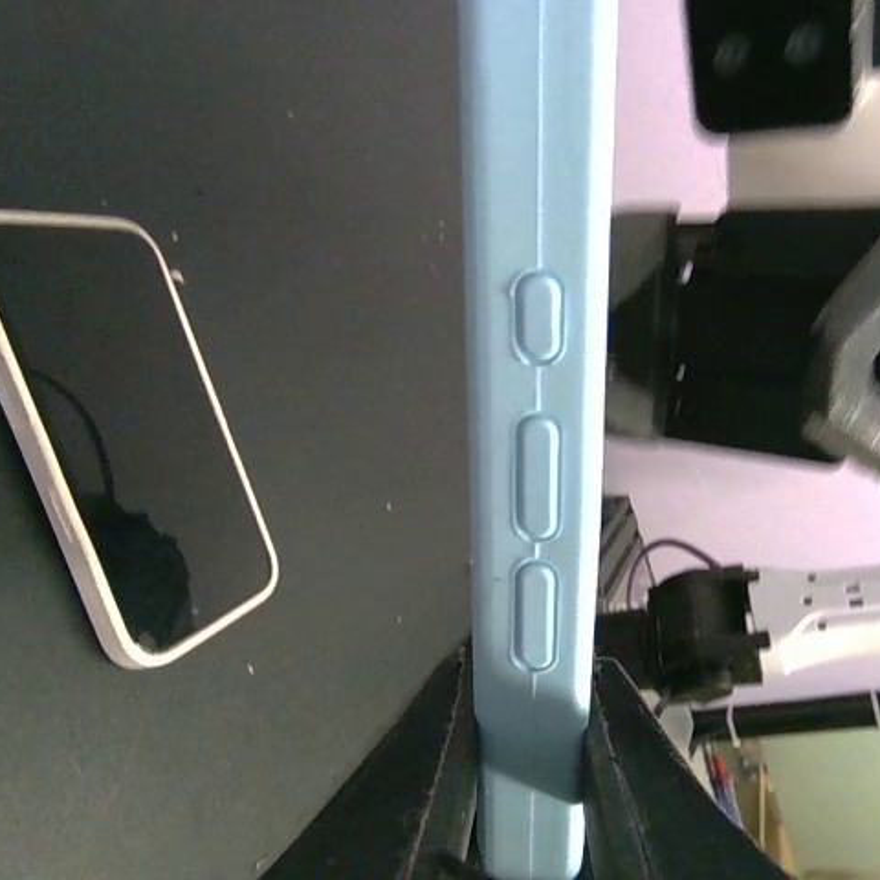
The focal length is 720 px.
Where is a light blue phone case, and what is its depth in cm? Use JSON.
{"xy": [539, 55], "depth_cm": 5.4}
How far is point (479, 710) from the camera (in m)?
0.07
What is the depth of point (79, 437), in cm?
22.7
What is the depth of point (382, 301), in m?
0.44
